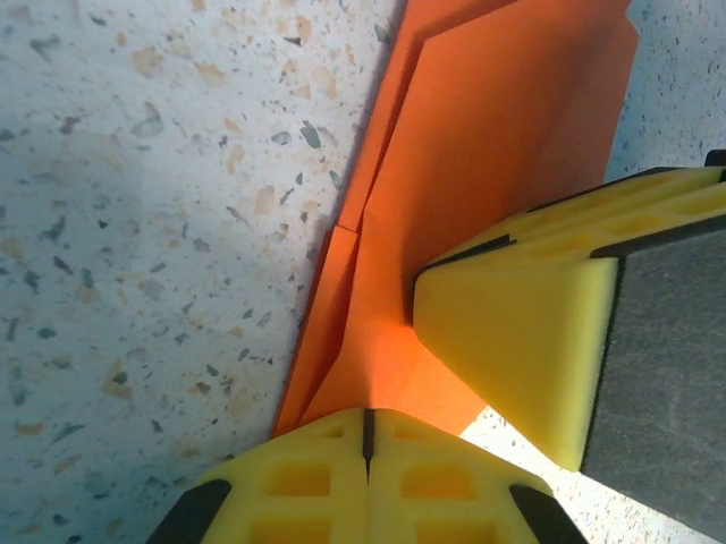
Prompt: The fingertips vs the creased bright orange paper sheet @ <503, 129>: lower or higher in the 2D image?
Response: lower

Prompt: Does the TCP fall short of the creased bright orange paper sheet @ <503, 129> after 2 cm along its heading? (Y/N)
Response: Y

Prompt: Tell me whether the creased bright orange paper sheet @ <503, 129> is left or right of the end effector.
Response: right

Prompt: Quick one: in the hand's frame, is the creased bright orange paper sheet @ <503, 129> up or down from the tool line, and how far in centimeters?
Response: up: 5.5

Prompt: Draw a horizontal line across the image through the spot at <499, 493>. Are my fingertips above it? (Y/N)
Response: Y

